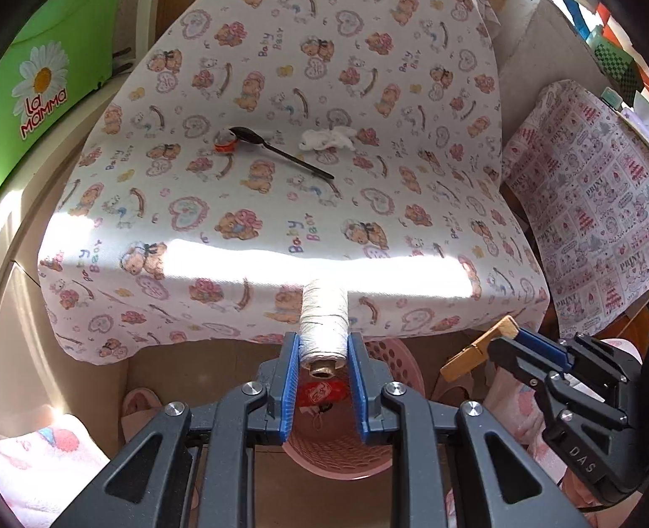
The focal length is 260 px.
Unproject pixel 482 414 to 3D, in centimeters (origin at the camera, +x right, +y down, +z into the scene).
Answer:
(5.0, 4.7, 5.9)

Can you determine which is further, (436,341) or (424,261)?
(436,341)

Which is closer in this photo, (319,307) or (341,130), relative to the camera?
(319,307)

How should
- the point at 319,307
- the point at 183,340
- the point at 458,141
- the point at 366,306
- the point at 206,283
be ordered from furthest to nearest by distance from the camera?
1. the point at 458,141
2. the point at 183,340
3. the point at 366,306
4. the point at 206,283
5. the point at 319,307

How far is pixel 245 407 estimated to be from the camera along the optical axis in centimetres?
7.0

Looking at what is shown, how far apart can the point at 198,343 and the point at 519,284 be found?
592 mm

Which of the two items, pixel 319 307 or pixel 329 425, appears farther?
pixel 329 425

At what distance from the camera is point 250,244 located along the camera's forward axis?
174mm

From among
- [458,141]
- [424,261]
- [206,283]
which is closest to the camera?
[206,283]

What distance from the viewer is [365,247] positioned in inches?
7.86

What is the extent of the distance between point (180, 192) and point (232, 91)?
0.468ft

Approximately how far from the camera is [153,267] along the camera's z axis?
143 mm

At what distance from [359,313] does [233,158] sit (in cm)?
18.1

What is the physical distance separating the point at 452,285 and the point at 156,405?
0.556 meters

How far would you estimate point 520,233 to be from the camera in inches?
12.17

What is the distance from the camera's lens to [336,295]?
13.0 centimetres

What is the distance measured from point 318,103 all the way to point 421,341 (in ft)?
2.020

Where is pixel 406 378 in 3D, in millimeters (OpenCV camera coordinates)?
(139, 193, 390)

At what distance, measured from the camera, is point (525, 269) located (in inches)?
10.29

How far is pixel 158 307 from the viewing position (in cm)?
16.4

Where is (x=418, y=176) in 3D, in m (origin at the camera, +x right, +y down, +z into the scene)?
(0.116, -0.108, 0.290)

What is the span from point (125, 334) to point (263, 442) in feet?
0.954

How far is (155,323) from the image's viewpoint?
0.248 meters
